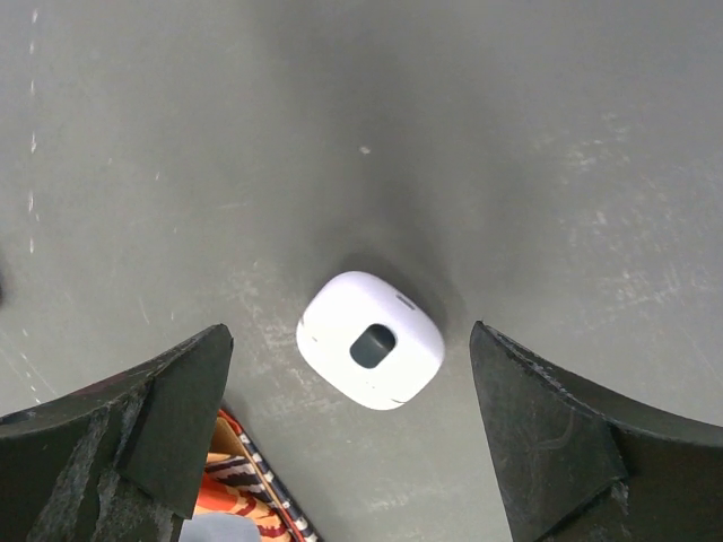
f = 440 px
I'd like the distance from the camera to the point at 427,365. No need to be exact. Say it as you would aloud.
One hundred sixty-one millimetres.

What's the camera's distance to the point at 507,384? No need to be exact. Say it as you would aloud.
One hundred thirteen millimetres.

what depth is the point at 284,479 at
No need to be exact. Say it as you would aloud.
Two hundred twenty-three millimetres.

At what distance from the camera does the point at 436,47 appear? No need to be exact. Say it as you would aloud.
One hundred forty-four millimetres.

